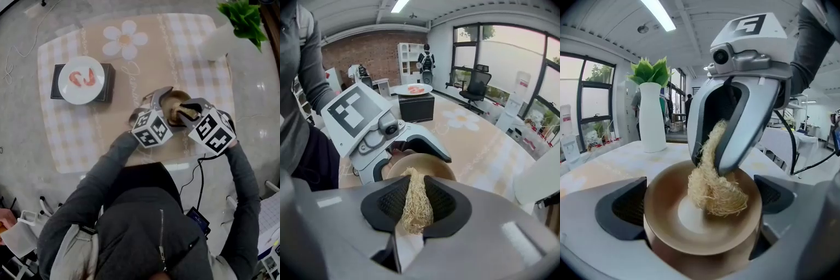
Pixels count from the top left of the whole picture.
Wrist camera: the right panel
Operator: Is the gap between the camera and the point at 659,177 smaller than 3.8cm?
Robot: no
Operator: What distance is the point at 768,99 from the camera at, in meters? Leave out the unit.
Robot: 0.072
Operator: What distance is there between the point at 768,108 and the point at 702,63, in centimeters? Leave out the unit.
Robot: 302.9
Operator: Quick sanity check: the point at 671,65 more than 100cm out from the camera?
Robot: yes
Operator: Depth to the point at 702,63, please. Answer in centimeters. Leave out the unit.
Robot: 199.8
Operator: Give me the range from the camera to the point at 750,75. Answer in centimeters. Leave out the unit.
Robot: 8.0
